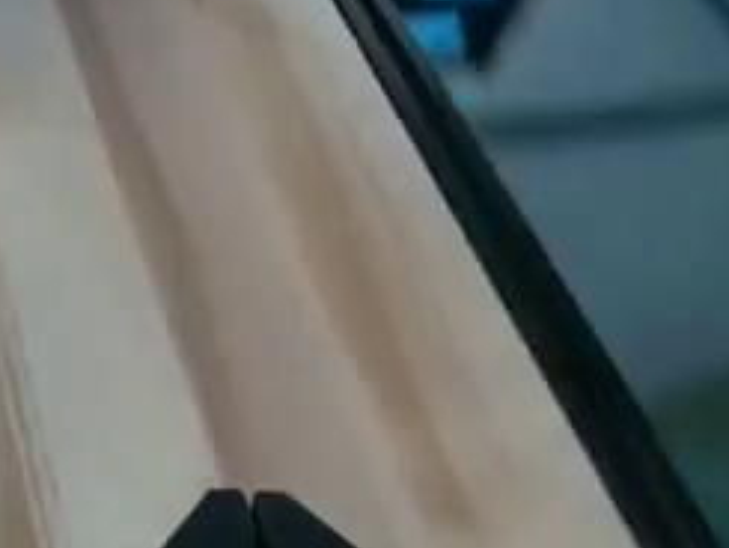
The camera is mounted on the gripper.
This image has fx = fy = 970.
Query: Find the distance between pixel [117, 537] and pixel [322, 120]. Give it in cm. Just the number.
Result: 14.7
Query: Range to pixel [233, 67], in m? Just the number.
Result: 0.297
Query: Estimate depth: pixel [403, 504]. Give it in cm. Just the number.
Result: 22.0
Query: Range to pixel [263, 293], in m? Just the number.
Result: 0.246
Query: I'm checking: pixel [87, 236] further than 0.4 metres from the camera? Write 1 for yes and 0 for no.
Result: 0
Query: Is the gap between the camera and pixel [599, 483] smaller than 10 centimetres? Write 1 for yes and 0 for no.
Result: 0
